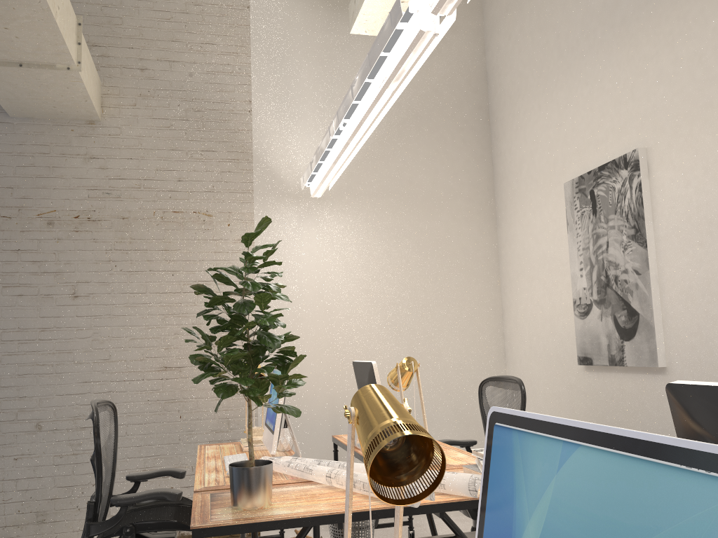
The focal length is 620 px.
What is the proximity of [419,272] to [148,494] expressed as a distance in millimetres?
2777

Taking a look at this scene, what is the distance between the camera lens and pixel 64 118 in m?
4.40

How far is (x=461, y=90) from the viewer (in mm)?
5200

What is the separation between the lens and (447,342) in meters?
4.90

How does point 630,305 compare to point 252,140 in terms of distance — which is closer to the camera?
point 630,305

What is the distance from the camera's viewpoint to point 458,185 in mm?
5089

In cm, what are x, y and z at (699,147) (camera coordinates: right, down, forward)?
(165, -64, 302)

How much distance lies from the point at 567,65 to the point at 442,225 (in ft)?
4.96

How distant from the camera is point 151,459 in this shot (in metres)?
4.29

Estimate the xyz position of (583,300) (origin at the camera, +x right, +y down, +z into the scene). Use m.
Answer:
(1.40, 0.13, 3.88)

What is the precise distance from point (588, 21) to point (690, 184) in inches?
55.4

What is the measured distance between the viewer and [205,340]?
2.36 meters

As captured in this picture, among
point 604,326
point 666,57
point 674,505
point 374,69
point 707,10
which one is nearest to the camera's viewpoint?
point 674,505

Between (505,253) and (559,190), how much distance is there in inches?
34.4

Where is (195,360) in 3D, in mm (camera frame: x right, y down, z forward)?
(-599, 300, 2274)

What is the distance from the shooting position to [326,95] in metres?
4.91

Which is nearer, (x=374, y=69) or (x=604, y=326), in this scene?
(x=374, y=69)

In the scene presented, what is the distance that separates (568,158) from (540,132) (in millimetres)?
420

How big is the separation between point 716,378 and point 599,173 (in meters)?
1.37

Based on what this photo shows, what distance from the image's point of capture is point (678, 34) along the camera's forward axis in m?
3.15

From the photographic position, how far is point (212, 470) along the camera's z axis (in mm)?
2992

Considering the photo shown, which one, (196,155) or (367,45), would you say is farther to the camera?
(367,45)

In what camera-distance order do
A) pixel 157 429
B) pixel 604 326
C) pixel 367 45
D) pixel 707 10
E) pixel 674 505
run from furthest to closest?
pixel 367 45
pixel 157 429
pixel 604 326
pixel 707 10
pixel 674 505
